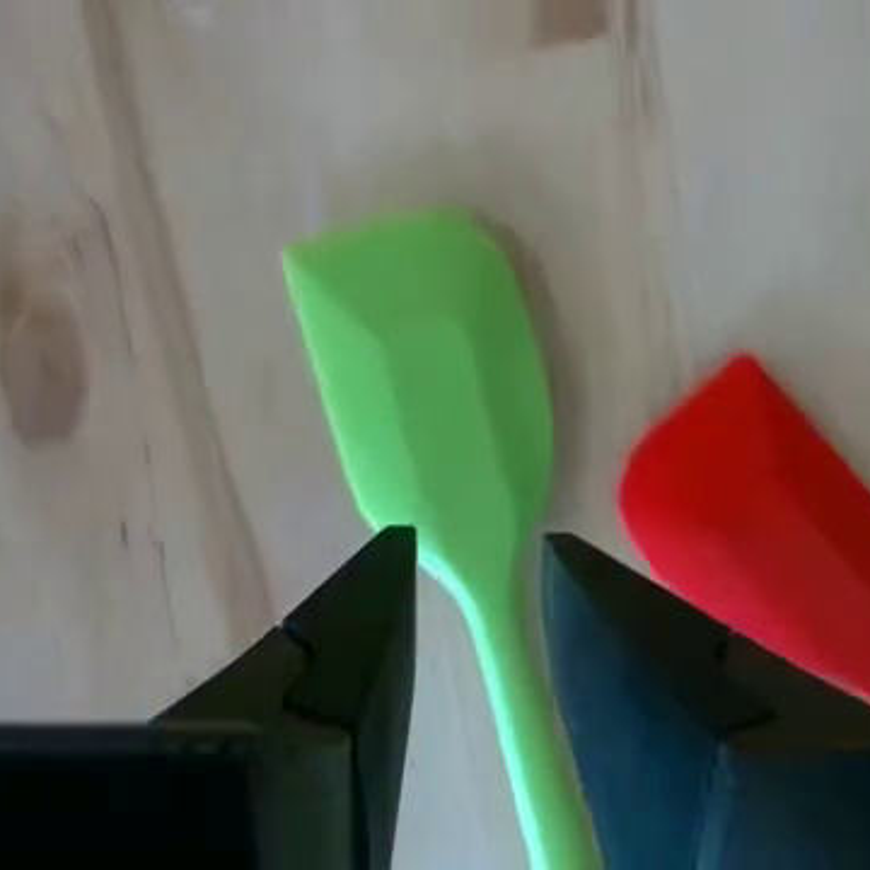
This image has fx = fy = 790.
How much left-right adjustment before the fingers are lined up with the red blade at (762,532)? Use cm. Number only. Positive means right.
5.3
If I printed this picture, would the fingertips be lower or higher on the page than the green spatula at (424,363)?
Lower
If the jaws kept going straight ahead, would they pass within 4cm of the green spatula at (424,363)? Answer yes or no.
Yes
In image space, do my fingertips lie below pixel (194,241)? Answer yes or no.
Yes
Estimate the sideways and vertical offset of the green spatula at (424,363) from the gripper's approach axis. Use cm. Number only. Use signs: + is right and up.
-0.7, 2.3
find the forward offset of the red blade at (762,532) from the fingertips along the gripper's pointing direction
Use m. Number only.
0.029
